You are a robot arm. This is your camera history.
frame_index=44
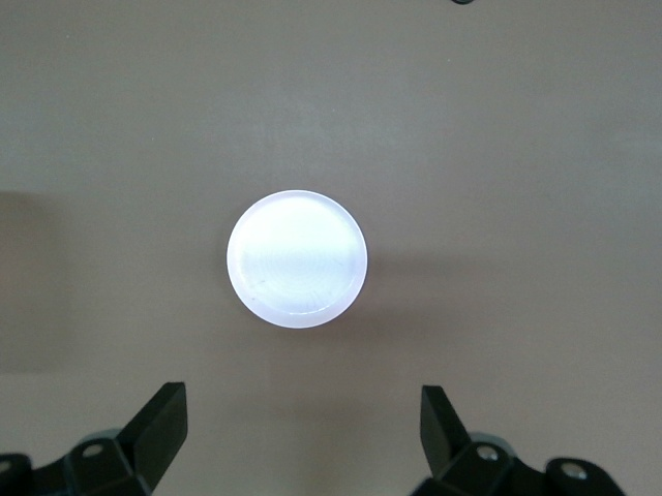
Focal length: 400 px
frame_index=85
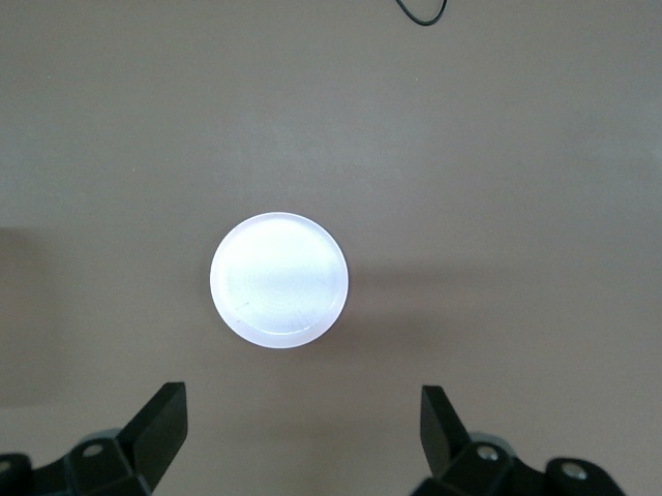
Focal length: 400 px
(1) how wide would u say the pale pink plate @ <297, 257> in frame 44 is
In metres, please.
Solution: Approximately 0.186 m
